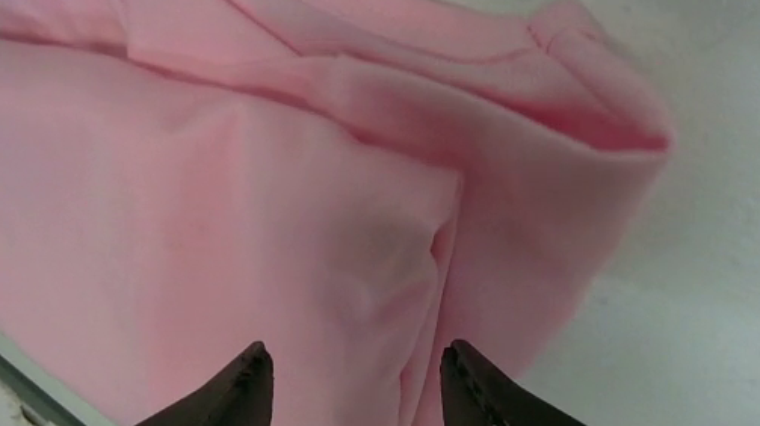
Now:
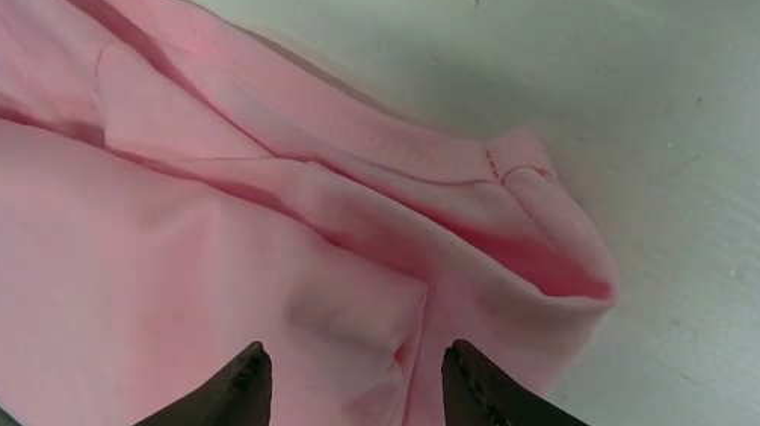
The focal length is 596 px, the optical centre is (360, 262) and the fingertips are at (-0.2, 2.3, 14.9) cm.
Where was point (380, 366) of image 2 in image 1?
[412, 262]
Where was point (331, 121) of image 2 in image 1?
[364, 8]
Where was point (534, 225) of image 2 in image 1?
[581, 87]
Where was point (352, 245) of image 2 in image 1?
[385, 139]
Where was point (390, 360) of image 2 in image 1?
[424, 254]
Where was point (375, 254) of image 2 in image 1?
[409, 144]
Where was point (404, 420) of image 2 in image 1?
[439, 321]
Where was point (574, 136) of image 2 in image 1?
[621, 5]
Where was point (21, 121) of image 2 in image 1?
[40, 42]
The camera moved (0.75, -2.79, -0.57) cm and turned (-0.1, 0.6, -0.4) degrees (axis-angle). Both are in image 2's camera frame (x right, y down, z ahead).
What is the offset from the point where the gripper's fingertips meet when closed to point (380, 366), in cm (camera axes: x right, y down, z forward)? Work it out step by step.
In image 1: (412, 262)
Lens distortion: small
Corrected for the turn = (412, 262) rotated by (0.1, -0.6, 0.4) degrees = (406, 261)
Disparity in y = 261 - 366 = -105 px
Pixels from centre = 261 - 262 = -1 px
Depth = (focal length * move down - pixels from centre * move ahead) / disparity = (596 * (-2.79) - (-1) * (-0.57)) / (-105) = (-1662.84 - 0.57) / (-105) = -1663.41 / (-105) = 15.8 cm
Right of the camera = (x - centre x) * depth / focal length = (380 - 360) * 15.8 / 596 = 0.5 cm
Down from the camera = (y - centre y) * depth / focal length = (366 - 262) * 15.8 / 596 = 2.8 cm
Offset = (right, down, depth) - fingertips = (0.5, 2.8, 15.8) - (-0.2, 2.3, 14.9) = (0.7, 0.5, 0.9) cm
Between the fingers? yes
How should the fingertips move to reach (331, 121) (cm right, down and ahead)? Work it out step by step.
In image 1: (364, 8)
Lens distortion: small
Corrected for the turn = (364, 8) rotated by (0.1, -0.6, 0.4) degrees = (360, 7)
Disparity in y = 7 - 121 = -114 px
Pixels from centre = 7 - 262 = -255 px
Depth = (focal length * move down - pixels from centre * move ahead) / disparity = (596 * (-2.79) - (-255) * (-0.57)) / (-114) = (-1662.84 - 145.35) / (-114) = -1808.19 / (-114) = 15.9 cm
Right of the camera = (x - centre x) * depth / focal length = (331 - 360) * 15.9 / 596 = -0.8 cm
Down from the camera = (y - centre y) * depth / focal length = (121 - 262) * 15.9 / 596 = -3.8 cm
Offset = (right, down, depth) - fingertips = (-0.8, -3.8, 15.9) - (-0.2, 2.3, 14.9) = (-0.6, -6.1, 1.0) cm
Between the fingers? no
